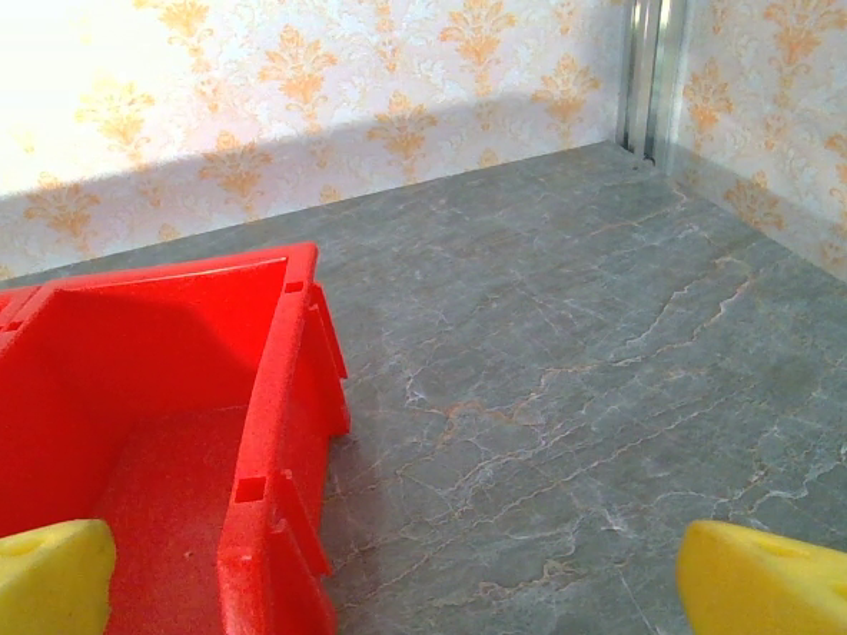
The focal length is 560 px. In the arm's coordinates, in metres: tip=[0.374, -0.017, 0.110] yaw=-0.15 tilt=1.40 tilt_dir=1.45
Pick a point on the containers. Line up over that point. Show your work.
Containers: pixel (284, 415)
Spot straight below the gripper: below the image
Gap right in the image ≈ -0.035 m
Gap up in the image ≈ 0.056 m
Image right, in the arm's axes = (cos(yaw), sin(yaw)) = (cos(-0.15), sin(-0.15)) = (0.989, -0.149)
Image up, in the arm's axes = (-sin(yaw), cos(yaw)) = (0.149, 0.989)
Move = gap right × image right + gap up × image up = -0.035 × (0.989, -0.149) + 0.056 × (0.149, 0.989) = (-0.026, 0.061) m
Target = tip + move = (0.374, -0.017) + (-0.026, 0.061) = (0.348, 0.044) m
Length of the move = √((-0.026)² + 0.061²) = 0.066 m
Lined up before the move (within 0.02 m)? 0.066 ≥ 0.02, so no
